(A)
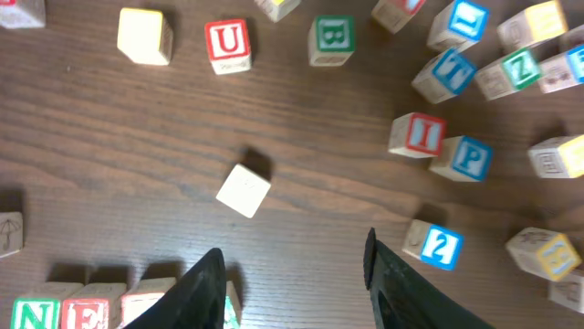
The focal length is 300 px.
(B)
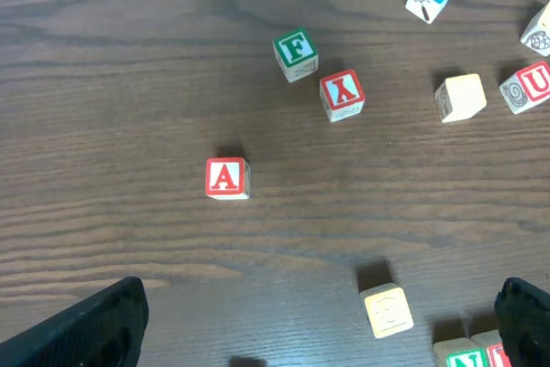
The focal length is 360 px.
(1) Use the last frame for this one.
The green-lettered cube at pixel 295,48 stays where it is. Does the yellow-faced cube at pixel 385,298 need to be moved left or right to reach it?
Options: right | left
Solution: left
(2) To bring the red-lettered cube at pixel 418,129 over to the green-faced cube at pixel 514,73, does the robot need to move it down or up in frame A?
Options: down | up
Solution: up
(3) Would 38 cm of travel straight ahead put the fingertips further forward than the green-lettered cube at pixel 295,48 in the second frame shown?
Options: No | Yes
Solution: Yes
